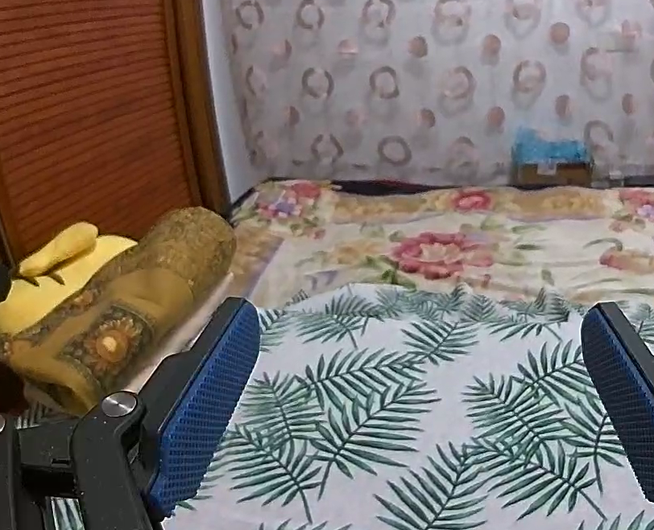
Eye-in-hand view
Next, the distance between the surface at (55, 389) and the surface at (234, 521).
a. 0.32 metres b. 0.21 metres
b. 0.21 metres
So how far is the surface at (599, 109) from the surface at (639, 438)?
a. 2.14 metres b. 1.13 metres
a. 2.14 metres
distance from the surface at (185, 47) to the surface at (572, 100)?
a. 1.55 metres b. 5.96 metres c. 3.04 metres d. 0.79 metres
a. 1.55 metres
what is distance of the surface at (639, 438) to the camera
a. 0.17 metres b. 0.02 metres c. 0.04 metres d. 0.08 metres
d. 0.08 metres
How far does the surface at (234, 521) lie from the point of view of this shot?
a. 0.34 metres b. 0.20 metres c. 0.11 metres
a. 0.34 metres
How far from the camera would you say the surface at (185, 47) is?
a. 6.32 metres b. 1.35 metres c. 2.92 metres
b. 1.35 metres
